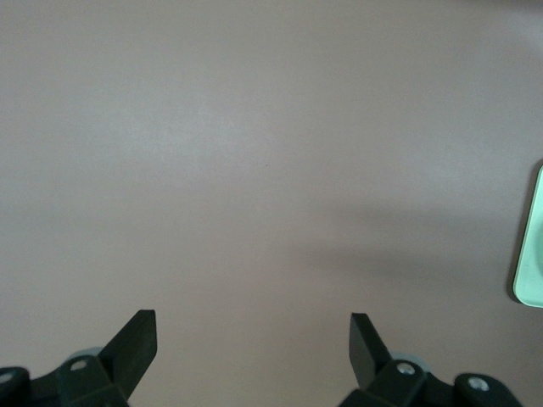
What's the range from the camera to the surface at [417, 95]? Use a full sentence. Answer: In camera coordinates, the surface at [417, 95] has a depth of 0.556 m.
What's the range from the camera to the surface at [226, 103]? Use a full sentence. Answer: In camera coordinates, the surface at [226, 103] has a depth of 0.571 m.
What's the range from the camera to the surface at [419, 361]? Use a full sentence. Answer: In camera coordinates, the surface at [419, 361] has a depth of 0.606 m.
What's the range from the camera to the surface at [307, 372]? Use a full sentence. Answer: In camera coordinates, the surface at [307, 372] has a depth of 0.617 m.
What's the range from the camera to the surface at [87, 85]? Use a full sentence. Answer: In camera coordinates, the surface at [87, 85] has a depth of 0.578 m.
